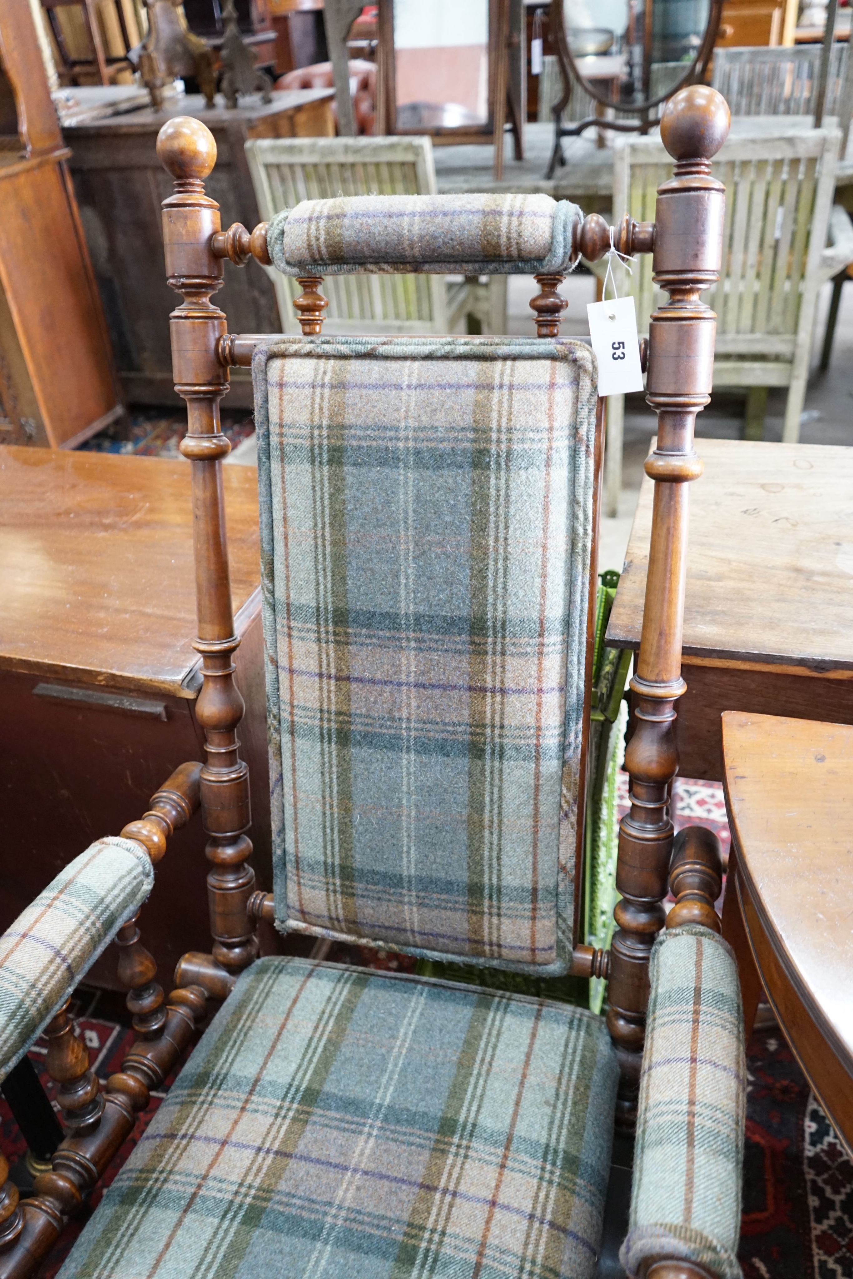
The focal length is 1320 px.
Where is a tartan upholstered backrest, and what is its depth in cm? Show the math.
Location: (426, 600)
Opposite edges: (413, 197), (432, 952)
Size in pixels = sqrt((432 - 413)**2 + (952 - 197)**2) = 755 px
True size ~ 80.5 cm
Distance from the camera = focal length * true size / size in pixels = 1320 * 80.5 / 755 = 140.7 cm
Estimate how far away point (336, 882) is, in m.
1.526
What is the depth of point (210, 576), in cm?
154.7
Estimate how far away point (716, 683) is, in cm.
160.1
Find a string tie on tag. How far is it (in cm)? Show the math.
Location: (609, 270)
Opposite edges: (602, 301), (612, 227)
Size in pixels = sqrt((612 - 602)**2 + (301 - 227)**2) = 75 px
True size ~ 7.7 cm
Distance from the camera = focal length * true size / size in pixels = 1320 * 7.7 / 75 = 135.5 cm
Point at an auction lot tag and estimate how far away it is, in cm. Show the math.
Location: (615, 345)
Opposite edges: (610, 302), (622, 394)
Size in pixels = sqrt((622 - 610)**2 + (394 - 302)**2) = 93 px
True size ~ 9.2 cm
Distance from the camera = focal length * true size / size in pixels = 1320 * 9.2 / 93 = 130.6 cm
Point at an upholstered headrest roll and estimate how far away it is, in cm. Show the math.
Location: (424, 235)
Opposite edges: (267, 238), (569, 233)
Size in pixels = sqrt((569 - 267)**2 + (238 - 233)**2) = 302 px
True size ~ 30.3 cm
Distance from the camera = focal length * true size / size in pixels = 1320 * 30.3 / 302 = 132.4 cm
